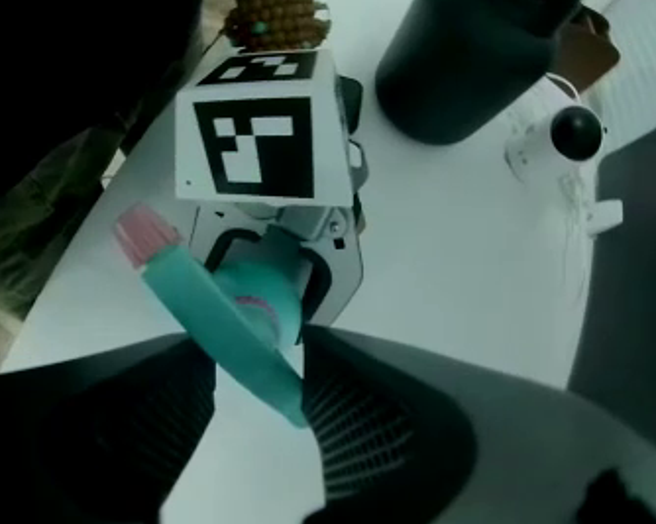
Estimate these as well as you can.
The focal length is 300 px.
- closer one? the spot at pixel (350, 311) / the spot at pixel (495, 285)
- The spot at pixel (350, 311) is closer.
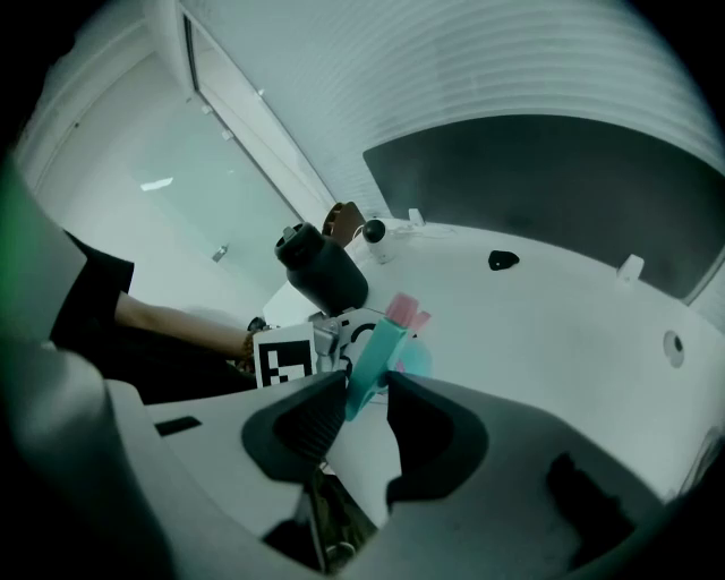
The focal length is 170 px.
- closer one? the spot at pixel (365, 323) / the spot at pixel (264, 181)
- The spot at pixel (365, 323) is closer.
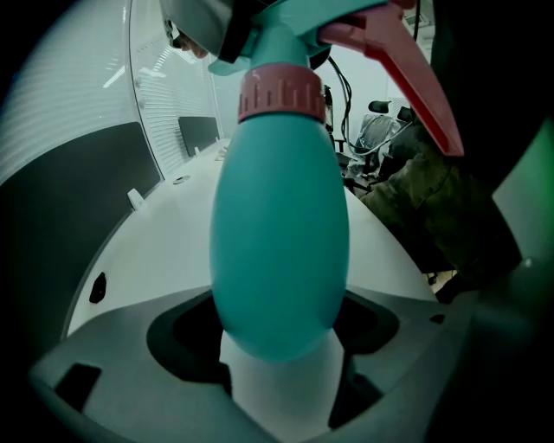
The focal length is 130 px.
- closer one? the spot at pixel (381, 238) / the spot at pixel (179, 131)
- The spot at pixel (381, 238) is closer.
